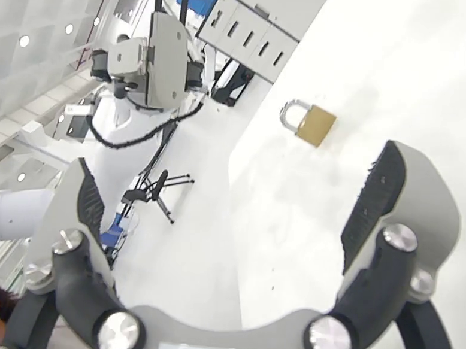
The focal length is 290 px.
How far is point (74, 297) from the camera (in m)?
0.069
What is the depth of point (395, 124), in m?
0.242
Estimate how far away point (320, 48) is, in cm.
46.3
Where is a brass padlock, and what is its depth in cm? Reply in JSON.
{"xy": [317, 122], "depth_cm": 33.4}
